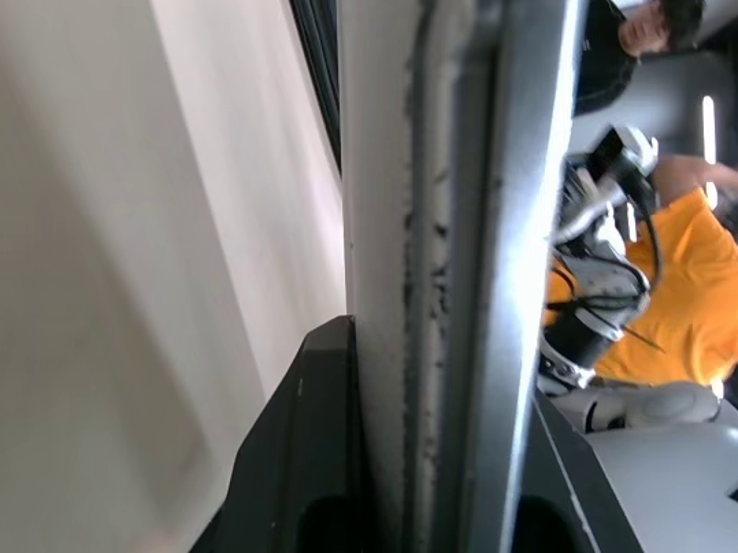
Would you say the point at (x=549, y=481) or the point at (x=248, y=121) is farther from the camera? Answer: The point at (x=248, y=121).
Please report the distance between the lens and the point at (x=99, y=222). Answer: 16.1 cm.
In three-dimensional space, how far apart are the point at (x=248, y=121) and the point at (x=549, y=481)? Answer: 26.3 cm.
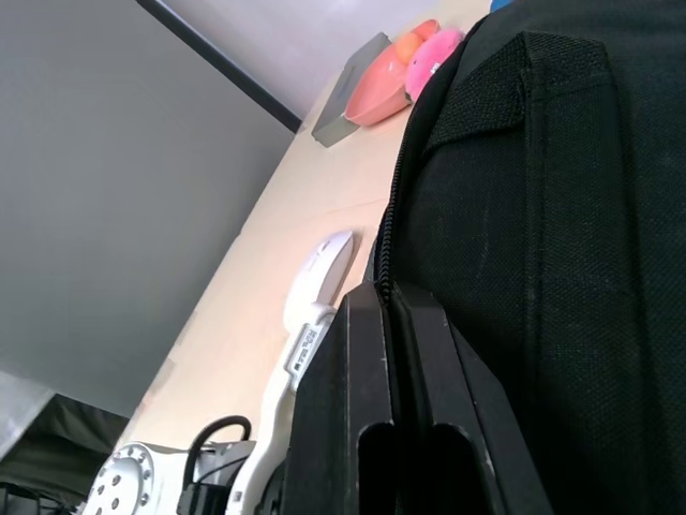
Would you say the point at (x=613, y=406) or the point at (x=644, y=106) is farther from the camera? Answer: The point at (x=644, y=106).
Please report the distance between the lens and the point at (x=348, y=109). Answer: 55.1 cm.
In three-dimensional space, how far apart are the point at (x=613, y=406) and the point at (x=644, y=106)? Answer: 7.0 cm.
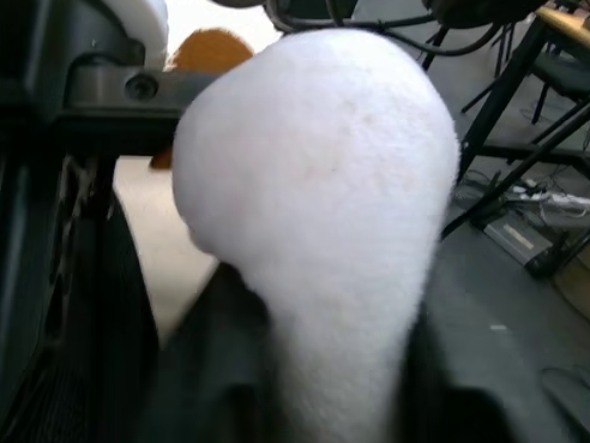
Please report the distance between the lens and the point at (x=7, y=199). Answer: 7.5 cm.
In three-dimensional space, how far apart are the point at (x=7, y=199) and the point at (x=330, y=238)? Answer: 5.5 cm.
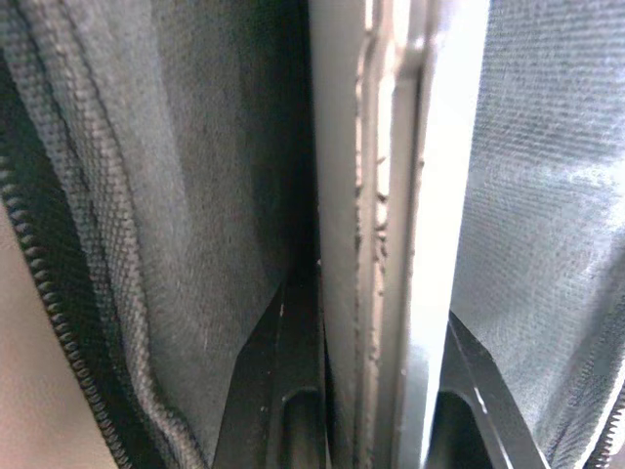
Please report the distance between the lens and the point at (x=142, y=376). Answer: 7.6 cm.
In three-dimensional space, how far apart are the point at (x=228, y=129) and the point at (x=245, y=200)? Answer: 1.4 cm.
